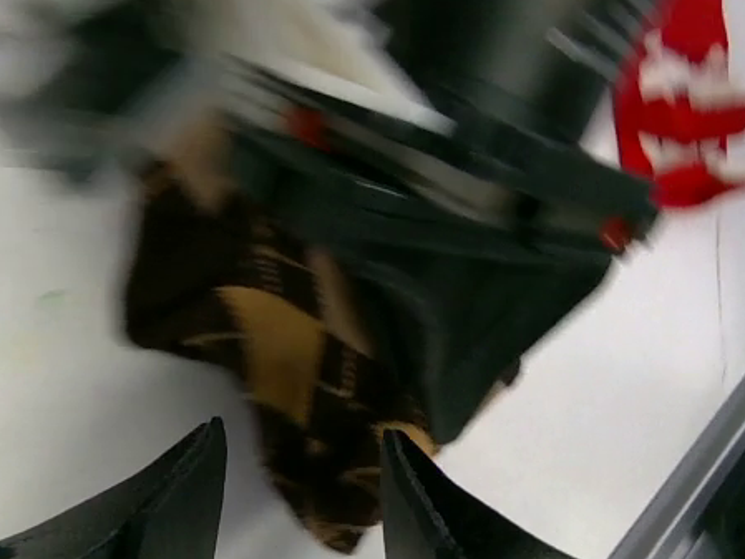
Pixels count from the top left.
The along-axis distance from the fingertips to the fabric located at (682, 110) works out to 0.208 meters.
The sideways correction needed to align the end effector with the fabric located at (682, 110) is 0.172 meters to the right.
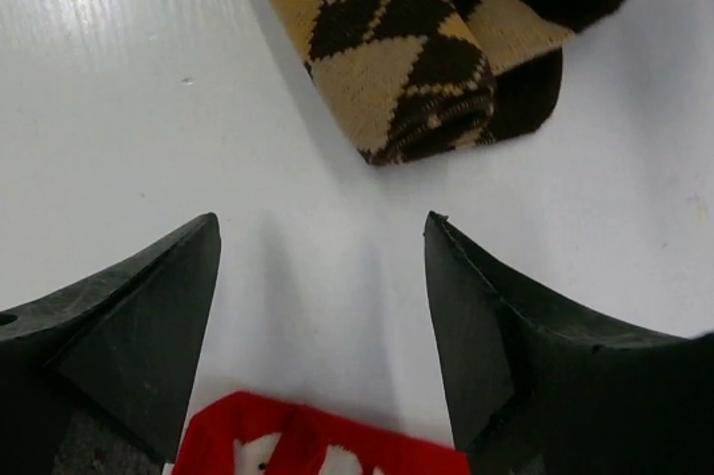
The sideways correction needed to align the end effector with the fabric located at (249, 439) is 0.029 meters to the left.
